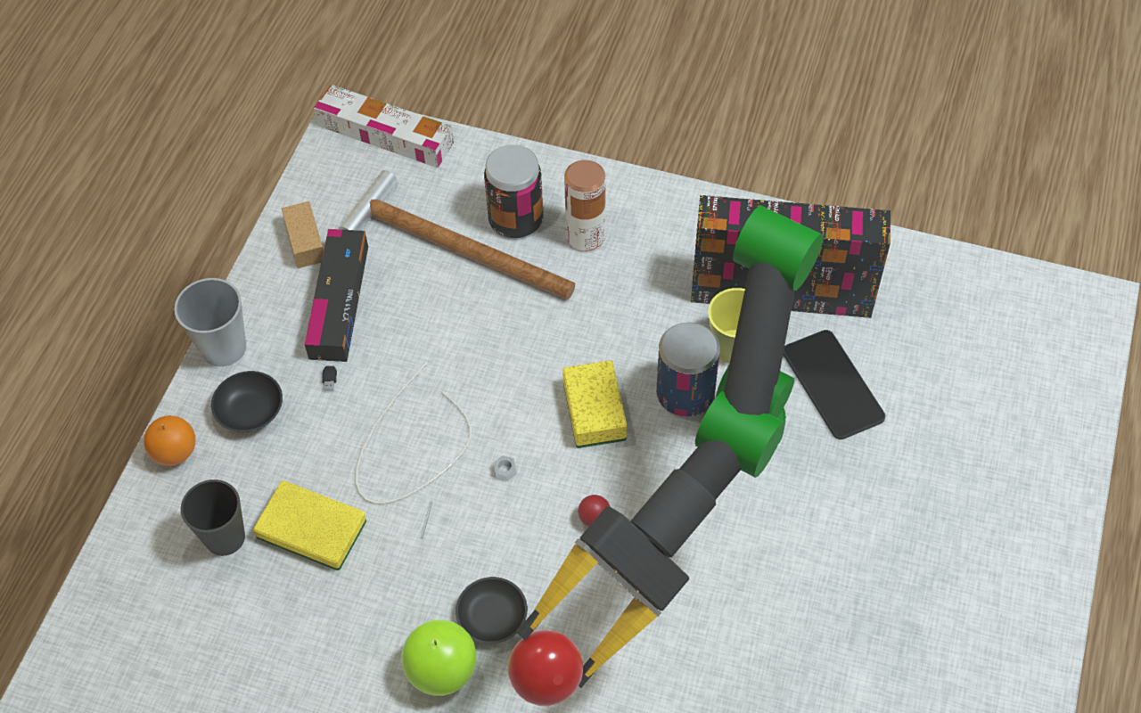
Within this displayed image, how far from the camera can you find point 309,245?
6.742 feet

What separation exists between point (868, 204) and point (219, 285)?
1.54 metres

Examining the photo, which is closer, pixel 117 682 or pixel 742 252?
pixel 742 252

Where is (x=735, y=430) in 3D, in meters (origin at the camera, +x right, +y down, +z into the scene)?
(0.169, 0.075, 1.582)

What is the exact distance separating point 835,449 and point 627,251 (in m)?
0.40

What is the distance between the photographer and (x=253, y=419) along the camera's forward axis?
1947 mm

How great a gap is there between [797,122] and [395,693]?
1.80 m

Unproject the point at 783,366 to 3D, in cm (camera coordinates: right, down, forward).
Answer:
(27.3, 1.3, 198.0)

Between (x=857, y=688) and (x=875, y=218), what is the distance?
0.57 meters

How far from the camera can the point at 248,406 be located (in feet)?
6.42

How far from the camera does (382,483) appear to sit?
1.90m

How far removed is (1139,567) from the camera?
2.64 meters

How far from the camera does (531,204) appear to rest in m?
2.04

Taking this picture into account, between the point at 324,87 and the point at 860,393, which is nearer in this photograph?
the point at 860,393

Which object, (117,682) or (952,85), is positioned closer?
(117,682)

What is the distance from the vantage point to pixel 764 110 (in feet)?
10.53

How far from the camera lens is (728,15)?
3.36 meters
